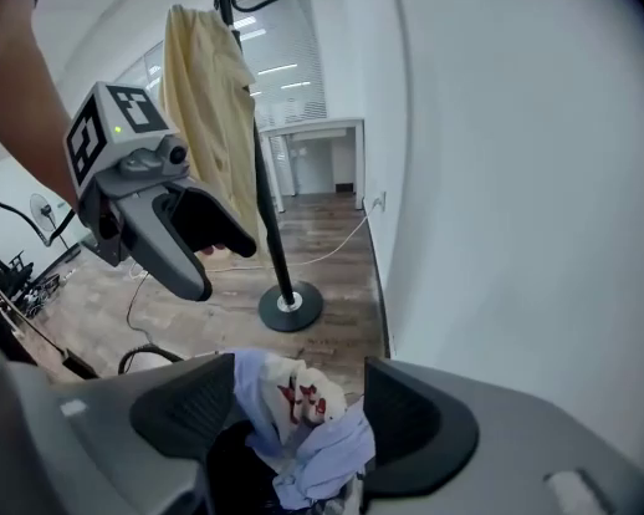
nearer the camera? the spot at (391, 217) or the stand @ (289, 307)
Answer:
the spot at (391, 217)
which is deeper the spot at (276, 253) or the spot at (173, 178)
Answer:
the spot at (276, 253)
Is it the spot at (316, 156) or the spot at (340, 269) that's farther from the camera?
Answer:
the spot at (316, 156)
